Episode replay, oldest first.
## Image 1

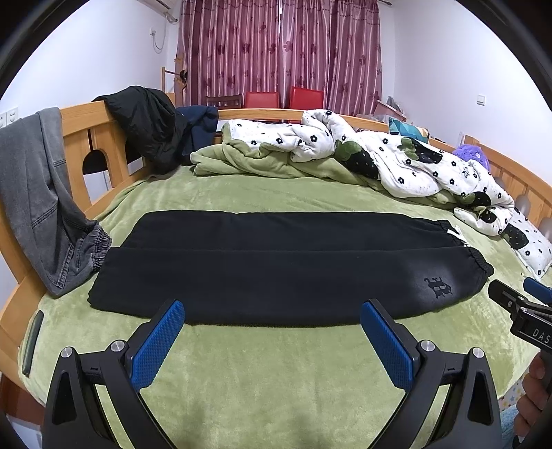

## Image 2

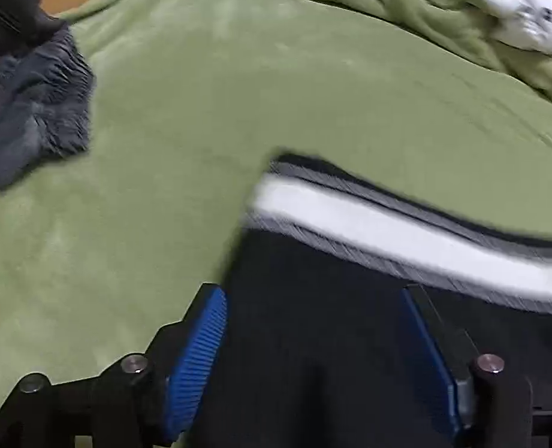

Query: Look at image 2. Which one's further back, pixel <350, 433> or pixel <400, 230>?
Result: pixel <400, 230>
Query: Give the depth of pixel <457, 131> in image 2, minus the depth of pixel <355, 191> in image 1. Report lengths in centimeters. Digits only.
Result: -35.1
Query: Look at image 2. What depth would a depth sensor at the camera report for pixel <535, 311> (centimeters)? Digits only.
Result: 20.4
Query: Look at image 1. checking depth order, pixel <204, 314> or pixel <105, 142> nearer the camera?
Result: pixel <204, 314>
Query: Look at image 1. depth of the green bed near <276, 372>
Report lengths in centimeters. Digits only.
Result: 23.2
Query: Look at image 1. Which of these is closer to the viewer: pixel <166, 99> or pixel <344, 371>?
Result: pixel <344, 371>
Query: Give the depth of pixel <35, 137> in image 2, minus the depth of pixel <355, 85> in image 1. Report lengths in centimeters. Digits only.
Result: -163.0
